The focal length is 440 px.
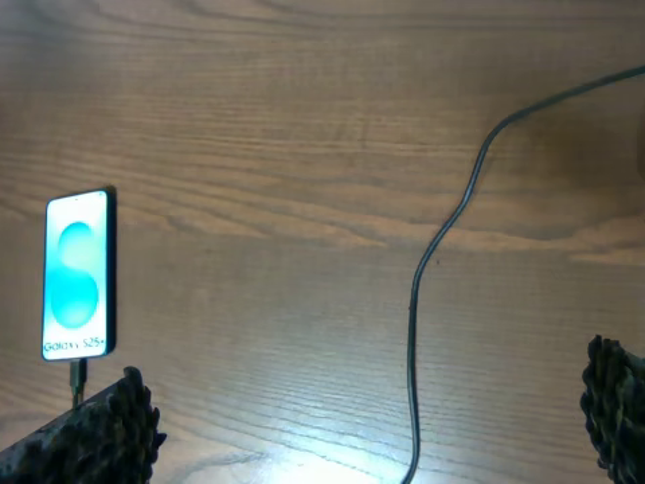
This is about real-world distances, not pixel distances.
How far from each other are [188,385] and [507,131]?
1.118ft

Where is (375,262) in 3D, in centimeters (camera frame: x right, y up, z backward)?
(4.4, -1.7, -35.4)

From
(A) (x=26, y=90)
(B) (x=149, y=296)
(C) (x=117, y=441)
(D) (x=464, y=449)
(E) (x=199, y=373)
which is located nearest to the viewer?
(C) (x=117, y=441)

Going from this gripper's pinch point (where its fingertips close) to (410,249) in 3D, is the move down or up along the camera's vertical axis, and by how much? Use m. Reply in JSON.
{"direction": "up", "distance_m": 0.028}

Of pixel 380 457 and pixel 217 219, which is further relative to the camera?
pixel 217 219

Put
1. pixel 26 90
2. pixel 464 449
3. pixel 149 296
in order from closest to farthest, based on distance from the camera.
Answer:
pixel 464 449
pixel 149 296
pixel 26 90

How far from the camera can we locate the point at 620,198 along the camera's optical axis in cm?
30.9

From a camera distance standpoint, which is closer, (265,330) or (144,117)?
(265,330)

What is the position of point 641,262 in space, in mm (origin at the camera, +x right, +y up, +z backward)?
(231, -15, -298)

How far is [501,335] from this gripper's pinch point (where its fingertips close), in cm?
25.9

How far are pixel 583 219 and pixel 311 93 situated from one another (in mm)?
251

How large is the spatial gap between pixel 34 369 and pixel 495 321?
0.42 metres

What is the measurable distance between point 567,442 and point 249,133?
358 millimetres

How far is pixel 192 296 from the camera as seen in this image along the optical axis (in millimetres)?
396

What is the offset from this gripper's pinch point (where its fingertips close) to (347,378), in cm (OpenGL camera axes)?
(1.4, -7.4, -25.1)

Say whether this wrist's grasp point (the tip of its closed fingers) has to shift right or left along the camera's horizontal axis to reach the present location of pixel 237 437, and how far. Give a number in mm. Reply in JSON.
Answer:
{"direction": "left", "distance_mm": 76}

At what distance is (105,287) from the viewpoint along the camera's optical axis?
1.355 feet

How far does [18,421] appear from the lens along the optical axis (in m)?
0.43

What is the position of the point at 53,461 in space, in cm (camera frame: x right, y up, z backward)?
(-4.1, -3.3, -6.9)

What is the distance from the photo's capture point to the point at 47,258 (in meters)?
0.44

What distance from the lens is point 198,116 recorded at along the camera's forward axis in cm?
42.6

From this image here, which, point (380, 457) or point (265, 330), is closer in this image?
point (380, 457)

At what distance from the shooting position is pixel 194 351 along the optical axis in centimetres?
38.7

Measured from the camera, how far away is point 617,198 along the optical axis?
1.014 ft

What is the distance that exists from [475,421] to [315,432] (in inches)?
4.86

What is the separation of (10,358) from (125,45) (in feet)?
1.09

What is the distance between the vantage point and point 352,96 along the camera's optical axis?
15.10 inches
